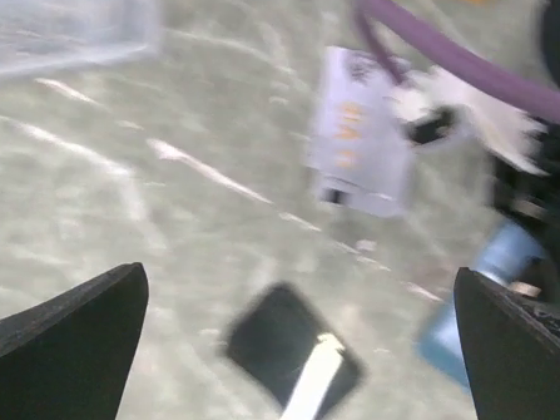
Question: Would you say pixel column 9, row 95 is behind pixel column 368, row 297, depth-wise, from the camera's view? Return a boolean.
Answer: True

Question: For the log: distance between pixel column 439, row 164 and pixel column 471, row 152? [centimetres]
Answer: 2.4

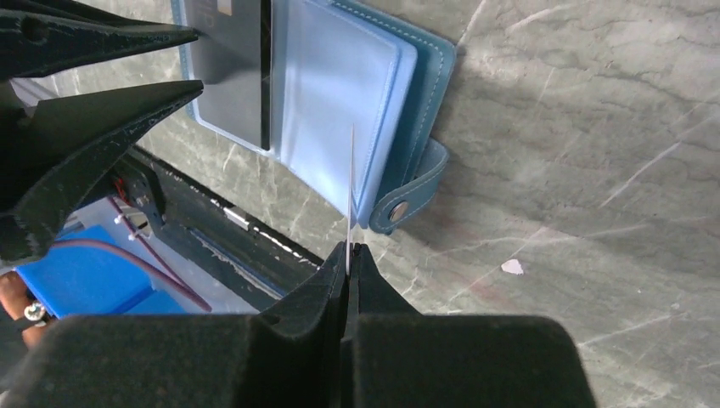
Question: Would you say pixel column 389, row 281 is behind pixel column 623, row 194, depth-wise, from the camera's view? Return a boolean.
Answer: True

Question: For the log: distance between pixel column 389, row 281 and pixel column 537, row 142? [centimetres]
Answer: 12.7

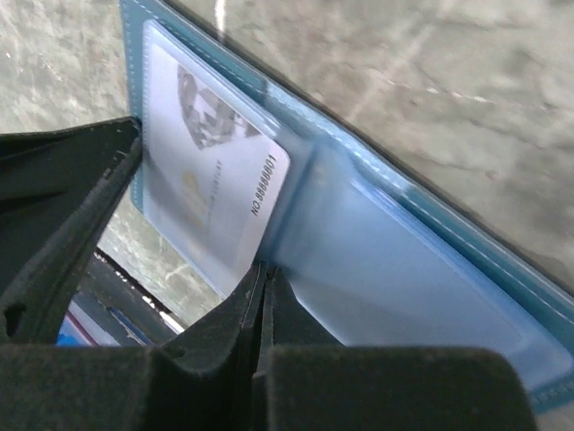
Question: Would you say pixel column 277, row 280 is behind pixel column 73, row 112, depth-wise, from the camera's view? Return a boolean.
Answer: False

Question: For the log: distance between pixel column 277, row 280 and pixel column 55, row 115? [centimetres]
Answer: 16.2

